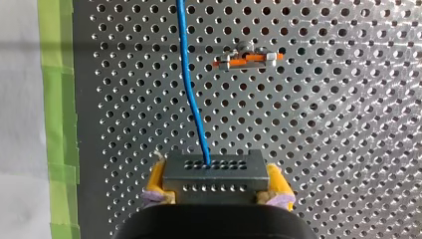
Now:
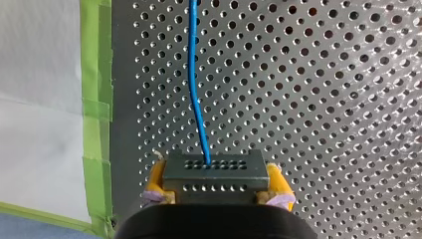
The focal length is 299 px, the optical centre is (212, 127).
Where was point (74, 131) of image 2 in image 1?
[39, 197]
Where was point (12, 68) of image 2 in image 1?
out of view
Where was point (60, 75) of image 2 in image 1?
[24, 141]
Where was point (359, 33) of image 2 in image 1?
[306, 85]
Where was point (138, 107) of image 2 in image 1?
[106, 166]
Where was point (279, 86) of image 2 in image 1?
[240, 136]
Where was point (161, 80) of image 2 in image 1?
[127, 139]
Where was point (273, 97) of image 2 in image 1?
[236, 147]
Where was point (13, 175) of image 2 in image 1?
out of view
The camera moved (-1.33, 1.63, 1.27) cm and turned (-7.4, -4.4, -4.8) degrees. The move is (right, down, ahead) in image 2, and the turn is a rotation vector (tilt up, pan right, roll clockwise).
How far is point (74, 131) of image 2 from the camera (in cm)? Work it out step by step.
Same point in image 1: (39, 197)
Lens distortion: small
Corrected for the turn = (39, 197) rotated by (7.4, 4.4, 4.8) degrees = (68, 142)
Parallax in y = 142 - 131 = 11 px
Pixels from centre = 142 - 127 = 15 px
Depth = (focal length × move down - pixels from centre × move ahead) / parallax = (299 × 1.63 - 15 × 1.27) / 11 = (487.37 - 19.05) / 11 = 468.32 / 11 = 42.6 cm
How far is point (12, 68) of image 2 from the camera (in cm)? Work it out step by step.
Same point in image 1: out of view, so can't triangulate
Depth by eye ≈ 41.2 cm
